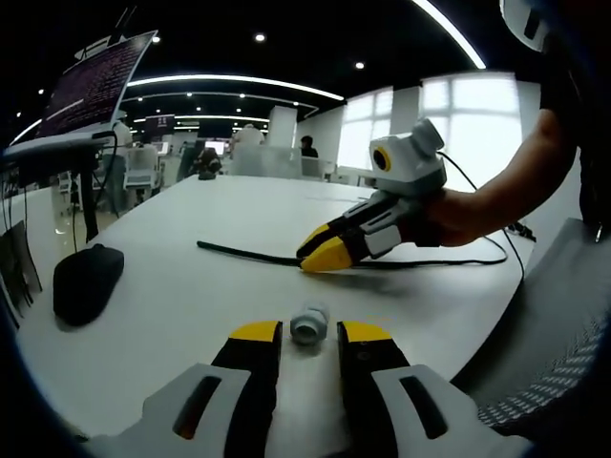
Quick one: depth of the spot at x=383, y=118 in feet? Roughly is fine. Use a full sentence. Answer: The camera sees the spot at x=383, y=118 at a depth of 11 ft.
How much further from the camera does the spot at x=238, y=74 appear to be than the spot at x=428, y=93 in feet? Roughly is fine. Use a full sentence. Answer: The spot at x=238, y=74 sits deeper in the scene than the spot at x=428, y=93, by 4 ft.
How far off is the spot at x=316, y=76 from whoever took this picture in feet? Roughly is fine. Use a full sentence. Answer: The spot at x=316, y=76 has a depth from the camera of 12 ft.
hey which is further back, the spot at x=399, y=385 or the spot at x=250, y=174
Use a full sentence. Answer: Between the spot at x=399, y=385 and the spot at x=250, y=174, the one lying at greater depth is the spot at x=250, y=174.
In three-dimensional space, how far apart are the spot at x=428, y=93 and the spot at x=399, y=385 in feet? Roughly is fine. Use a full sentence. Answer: A string stretched from the spot at x=428, y=93 to the spot at x=399, y=385 would measure 12 ft.
